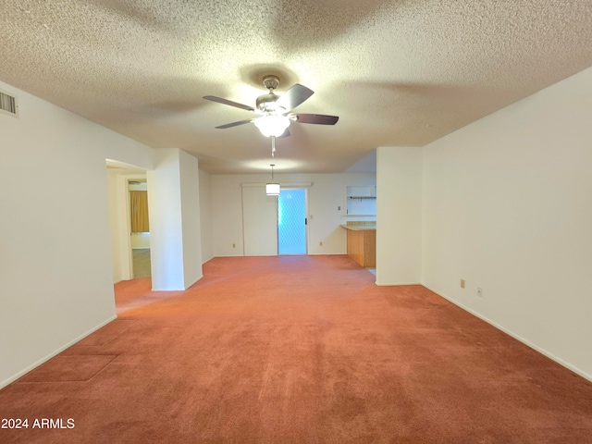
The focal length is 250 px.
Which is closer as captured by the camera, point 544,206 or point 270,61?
point 270,61

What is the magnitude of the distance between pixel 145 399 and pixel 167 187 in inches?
121

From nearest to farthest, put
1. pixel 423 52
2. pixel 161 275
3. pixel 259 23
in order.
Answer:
1. pixel 259 23
2. pixel 423 52
3. pixel 161 275

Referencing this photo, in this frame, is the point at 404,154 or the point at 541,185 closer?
the point at 541,185

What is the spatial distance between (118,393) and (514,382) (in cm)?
288

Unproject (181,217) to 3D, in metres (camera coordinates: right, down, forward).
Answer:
(-1.85, -0.07, 4.02)

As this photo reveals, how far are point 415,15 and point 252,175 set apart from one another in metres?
5.98

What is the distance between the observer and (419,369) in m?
1.99

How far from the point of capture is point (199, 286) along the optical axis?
433cm

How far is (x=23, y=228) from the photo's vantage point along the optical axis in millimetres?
1996

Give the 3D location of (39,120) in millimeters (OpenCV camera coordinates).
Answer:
(-2223, -877, 2145)

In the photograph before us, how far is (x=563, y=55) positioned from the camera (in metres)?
1.63

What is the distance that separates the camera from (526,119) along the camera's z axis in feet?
7.49

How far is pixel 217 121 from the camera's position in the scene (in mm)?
2730

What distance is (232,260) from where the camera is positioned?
6.56m

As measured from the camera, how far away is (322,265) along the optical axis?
5.71 meters

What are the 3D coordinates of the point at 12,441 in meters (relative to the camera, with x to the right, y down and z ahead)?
(-1.62, 1.26, 1.42)

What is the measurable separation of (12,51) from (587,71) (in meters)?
3.85

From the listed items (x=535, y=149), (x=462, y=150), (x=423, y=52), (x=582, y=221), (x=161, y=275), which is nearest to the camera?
(x=423, y=52)

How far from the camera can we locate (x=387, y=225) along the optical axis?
416cm

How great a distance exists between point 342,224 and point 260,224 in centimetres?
235

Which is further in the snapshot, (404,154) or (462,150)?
(404,154)

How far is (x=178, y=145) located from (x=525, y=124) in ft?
13.8
